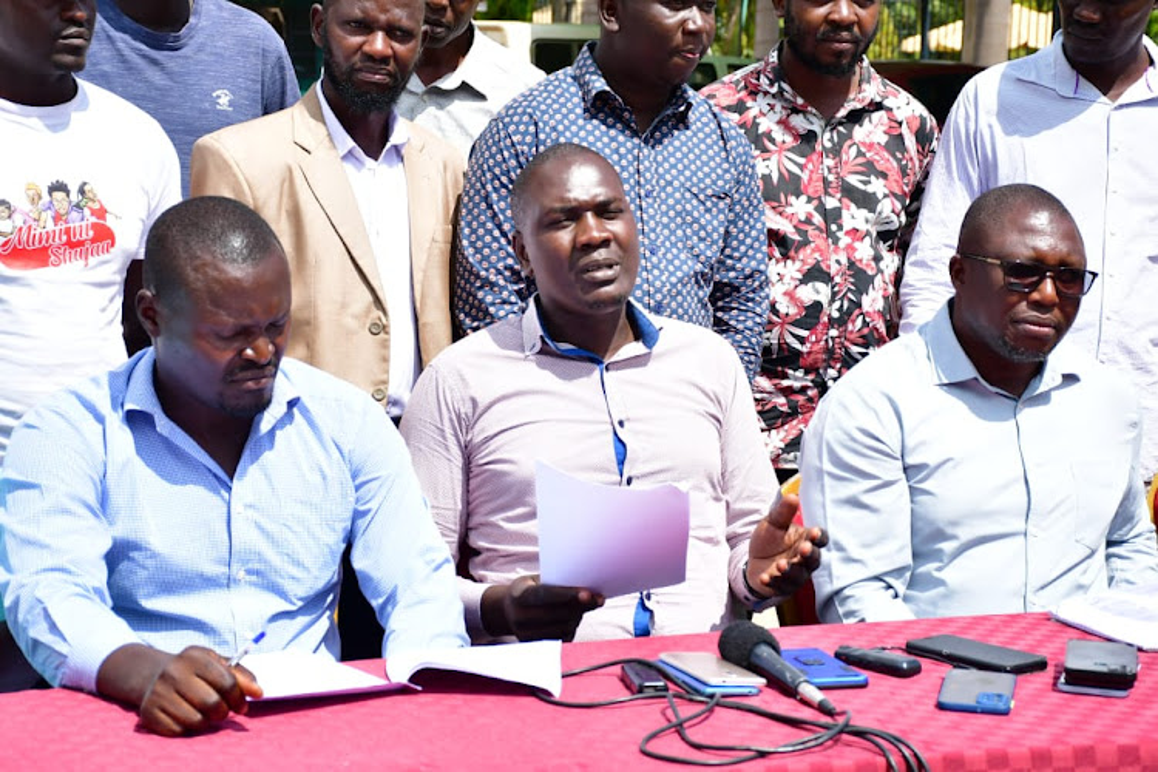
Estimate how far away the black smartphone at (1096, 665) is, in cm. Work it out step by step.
Edges: (1063, 661), (1138, 667)
Actual size parallel to the image plane ≈ 13.2 cm
Size in the image = √((1138 - 1063)² + (667 - 661)²) = 75 px
Focal length ≈ 1630 px
Distance from the camera = focal length × actual size / size in the image = 1630 × 13.2 / 75 = 286.9 cm
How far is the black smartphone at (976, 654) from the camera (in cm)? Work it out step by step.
Edges: (909, 640), (1043, 670)
Actual size parallel to the image plane ≈ 25.0 cm
Size in the image = √((1043 - 909)² + (670 - 640)²) = 137 px
Distance from the camera = focal length × actual size / size in the image = 1630 × 25.0 / 137 = 297.4 cm
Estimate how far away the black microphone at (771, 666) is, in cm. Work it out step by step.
Edges: (717, 646), (838, 712)
Actual size parallel to the image plane ≈ 24.0 cm
Size in the image = √((838 - 717)² + (712 - 646)²) = 138 px
Distance from the camera = focal length × actual size / size in the image = 1630 × 24.0 / 138 = 283.5 cm
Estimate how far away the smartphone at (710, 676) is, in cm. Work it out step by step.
Edges: (657, 658), (759, 692)
Actual size parallel to the image plane ≈ 18.5 cm
Size in the image = √((759 - 657)² + (692 - 658)²) = 108 px
Distance from the camera = focal length × actual size / size in the image = 1630 × 18.5 / 108 = 279.2 cm
